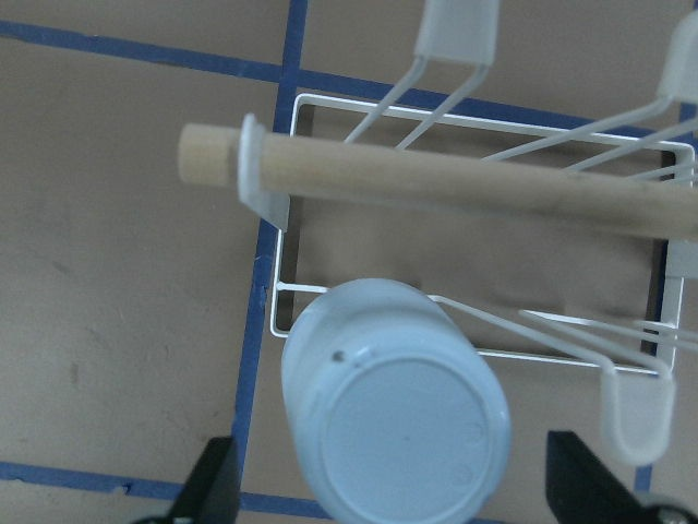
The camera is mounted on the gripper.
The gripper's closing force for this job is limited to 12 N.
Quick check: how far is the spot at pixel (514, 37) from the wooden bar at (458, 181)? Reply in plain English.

roughly 21.9cm

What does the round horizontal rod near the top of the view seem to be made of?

The rod seems to be made of light-coloured wood.

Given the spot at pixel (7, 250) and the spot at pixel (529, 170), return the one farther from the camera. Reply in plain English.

The more distant is the spot at pixel (7, 250).

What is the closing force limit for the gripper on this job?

The closing force limit is 12 N.

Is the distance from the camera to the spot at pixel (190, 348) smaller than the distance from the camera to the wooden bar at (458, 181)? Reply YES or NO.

NO

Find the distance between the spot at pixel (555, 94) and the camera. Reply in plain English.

29.2cm.

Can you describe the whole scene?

A white wire rack with a rod resting across its hooks stands on a brownish surface marked with lines of blue tape. A pale, rounded cup-like object is in front of the rack with its flat end facing the camera. Two dark gripper fingers show at the bottom edge.

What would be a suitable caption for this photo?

A gripper's view of a pale cup-like object beside a white wire rack.

